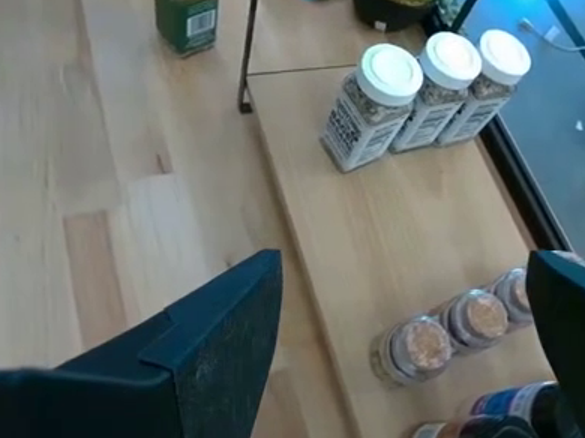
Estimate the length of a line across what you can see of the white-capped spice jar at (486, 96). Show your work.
True span: about 10.1 cm
Edges: (468, 139), (512, 35)
Span in pixels = sqrt((512 - 468)^2 + (139 - 35)^2) = 113 px
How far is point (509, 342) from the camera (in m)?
0.381
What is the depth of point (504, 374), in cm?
36.8
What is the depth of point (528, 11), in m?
2.064
